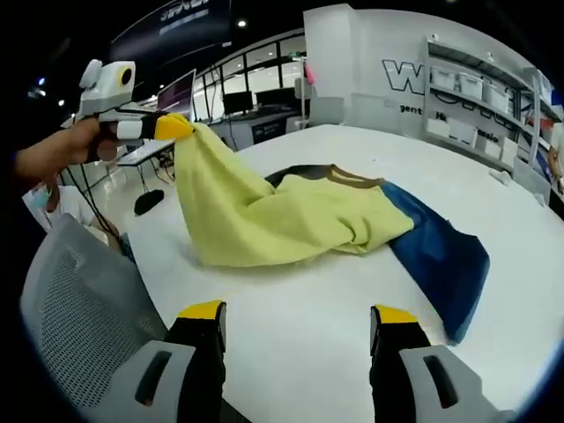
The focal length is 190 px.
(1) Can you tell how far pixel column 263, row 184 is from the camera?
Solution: 23.1 cm.
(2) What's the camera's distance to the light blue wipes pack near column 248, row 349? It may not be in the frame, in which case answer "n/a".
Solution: n/a
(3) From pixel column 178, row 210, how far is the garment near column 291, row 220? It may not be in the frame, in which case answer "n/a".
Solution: 28.6 cm.
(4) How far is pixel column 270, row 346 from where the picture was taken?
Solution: 14.2 cm.
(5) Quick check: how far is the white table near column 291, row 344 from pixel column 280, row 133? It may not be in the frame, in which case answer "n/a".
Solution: 253.3 cm.
